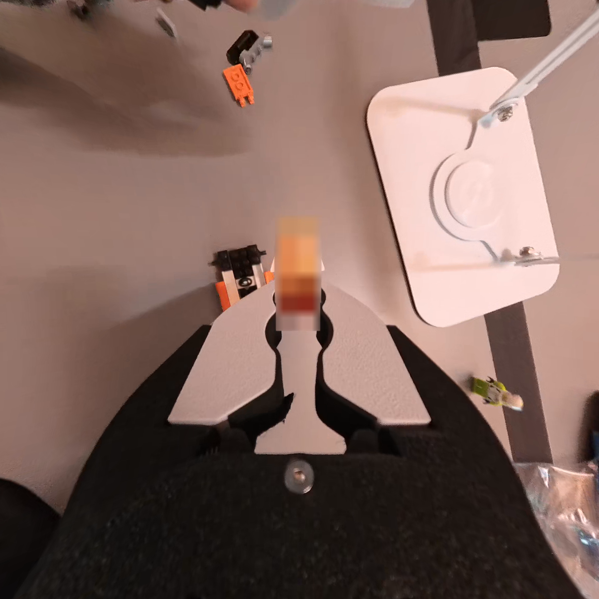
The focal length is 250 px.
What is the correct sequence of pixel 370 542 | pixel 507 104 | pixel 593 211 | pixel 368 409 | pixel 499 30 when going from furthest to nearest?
pixel 593 211 → pixel 499 30 → pixel 507 104 → pixel 368 409 → pixel 370 542

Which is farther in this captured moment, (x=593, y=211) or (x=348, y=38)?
(x=593, y=211)

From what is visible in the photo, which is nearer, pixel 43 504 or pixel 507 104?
pixel 43 504

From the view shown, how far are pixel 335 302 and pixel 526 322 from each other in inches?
10.67

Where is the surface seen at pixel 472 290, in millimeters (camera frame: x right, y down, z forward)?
(171, -8, 248)

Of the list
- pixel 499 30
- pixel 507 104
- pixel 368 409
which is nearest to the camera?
pixel 368 409

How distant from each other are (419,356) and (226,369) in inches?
2.44

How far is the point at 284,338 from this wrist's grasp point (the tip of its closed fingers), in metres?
0.090

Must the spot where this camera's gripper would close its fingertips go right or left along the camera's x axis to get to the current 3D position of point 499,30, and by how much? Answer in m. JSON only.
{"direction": "right", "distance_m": 0.198}

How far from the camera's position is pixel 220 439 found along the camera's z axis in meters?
0.062

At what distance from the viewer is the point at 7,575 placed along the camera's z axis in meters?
0.175

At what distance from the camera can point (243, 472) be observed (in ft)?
0.164

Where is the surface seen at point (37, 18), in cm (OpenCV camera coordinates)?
(-19.3, -20.7, 18.5)

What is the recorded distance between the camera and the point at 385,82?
23.0 cm

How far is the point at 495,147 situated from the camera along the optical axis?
24.3 cm

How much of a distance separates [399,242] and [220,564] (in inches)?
9.47

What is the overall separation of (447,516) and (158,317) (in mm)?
215

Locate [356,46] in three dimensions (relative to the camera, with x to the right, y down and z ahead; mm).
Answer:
(51, -227, 225)

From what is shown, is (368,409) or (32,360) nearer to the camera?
(368,409)

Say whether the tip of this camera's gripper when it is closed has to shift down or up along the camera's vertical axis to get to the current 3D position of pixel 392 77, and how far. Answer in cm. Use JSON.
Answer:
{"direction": "up", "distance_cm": 19.6}

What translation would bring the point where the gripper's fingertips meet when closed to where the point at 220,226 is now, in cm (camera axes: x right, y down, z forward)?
(-6.7, -5.3, 6.7)

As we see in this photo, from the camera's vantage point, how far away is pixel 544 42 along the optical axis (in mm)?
257

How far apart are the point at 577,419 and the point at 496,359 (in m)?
0.127

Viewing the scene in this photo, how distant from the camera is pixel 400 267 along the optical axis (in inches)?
9.39

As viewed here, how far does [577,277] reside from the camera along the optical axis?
0.271 m

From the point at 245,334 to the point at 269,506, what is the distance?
53 mm

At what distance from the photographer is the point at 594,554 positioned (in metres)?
0.260
